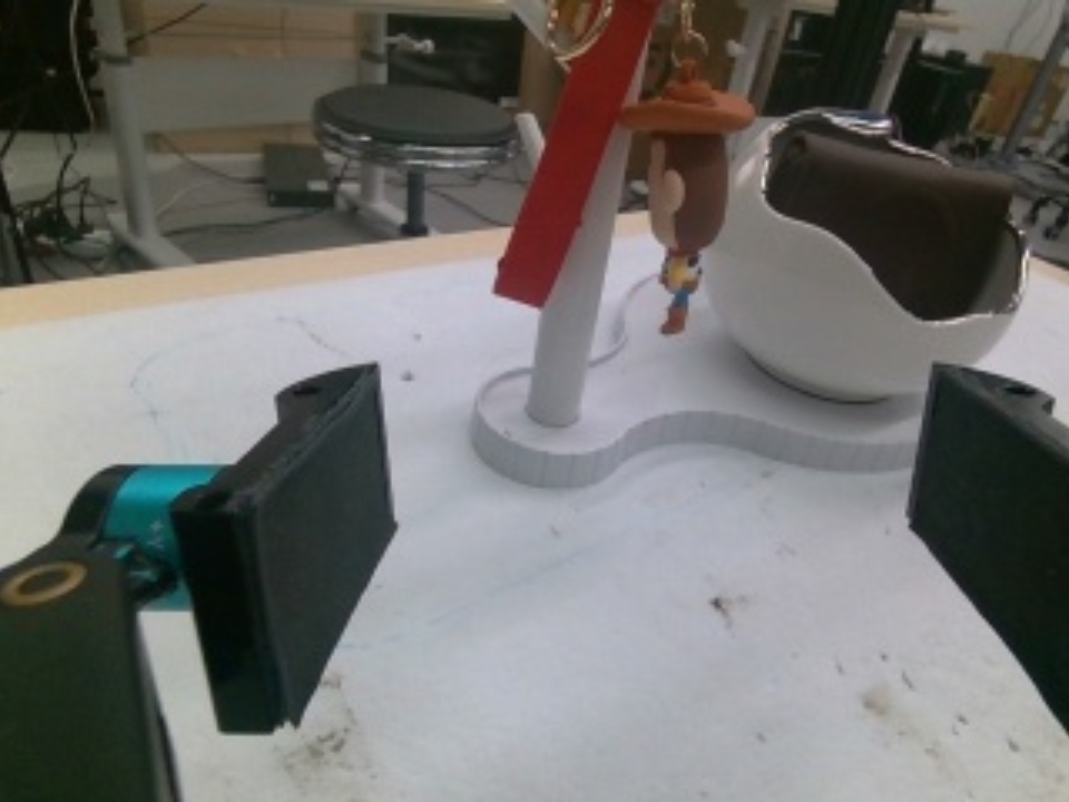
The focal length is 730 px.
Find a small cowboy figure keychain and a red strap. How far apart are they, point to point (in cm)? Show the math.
Small cowboy figure keychain: pixel (689, 118), depth ≈ 18.7 cm
Red strap: pixel (606, 68), depth ≈ 19.2 cm
Gap in the image plane ≈ 2.6 cm
Depth gap = 19.2 − 18.7 = 0.5 cm
Total distance = √(gap in the image plane² + depth gap²) = √(2.6² + 0.5²) = 2.6 cm
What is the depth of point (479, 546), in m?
0.228
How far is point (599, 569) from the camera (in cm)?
22.8
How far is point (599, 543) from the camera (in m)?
0.239
